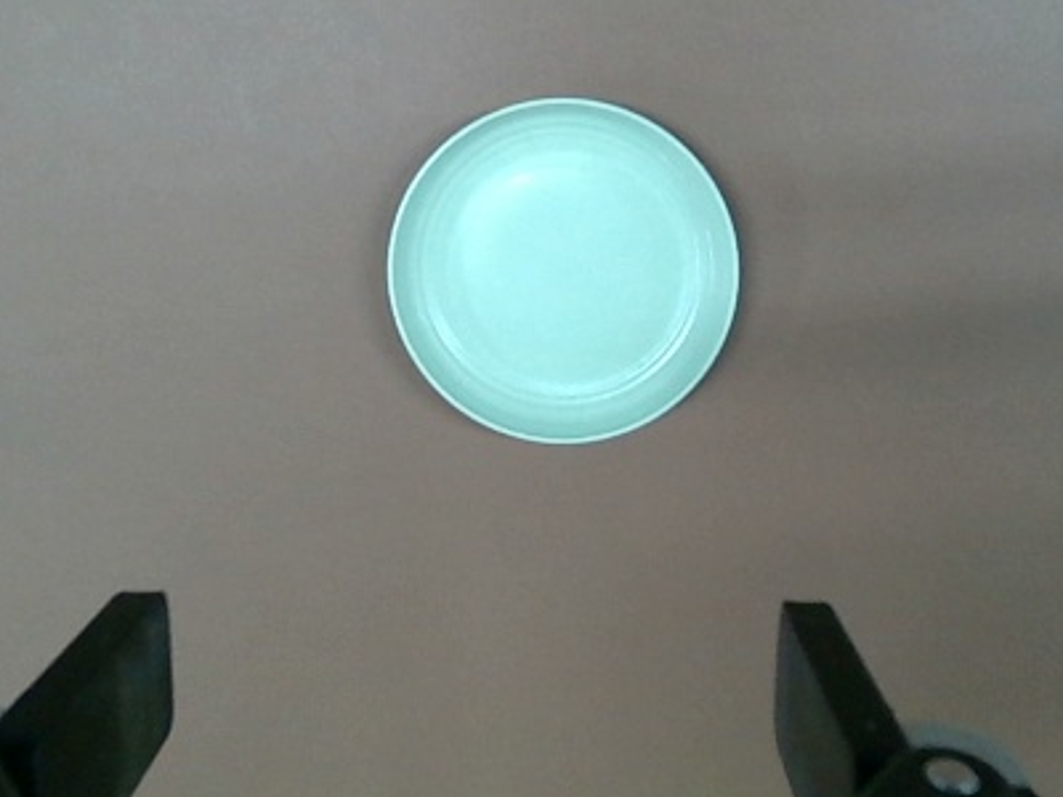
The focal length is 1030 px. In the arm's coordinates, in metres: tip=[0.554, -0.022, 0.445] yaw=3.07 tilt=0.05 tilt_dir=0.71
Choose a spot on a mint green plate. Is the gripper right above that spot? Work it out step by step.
Mint green plate: at (562, 259)
Where the gripper would land: (554, 274)
Error right in the image ≈ 0.004 m
Error up in the image ≈ 0.009 m
Image right, in the arm's axes = (cos(yaw), sin(yaw)) = (cos(3.07), sin(3.07)) = (-0.997, 0.072)
Image up, in the arm's axes = (-sin(yaw), cos(yaw)) = (-0.072, -0.997)
Move = error right × image right + error up × image up = 0.004 × (-0.997, 0.072) + 0.009 × (-0.072, -0.997) = (-0.005, -0.009) m
Target = tip + move = (0.554, -0.022) + (-0.005, -0.009) = (0.549, -0.031) m
Length of the move = √((-0.005)² + (-0.009)²) = 0.010 m
Lined up (within 0.02 m)? 0.010 < 0.02, so yes
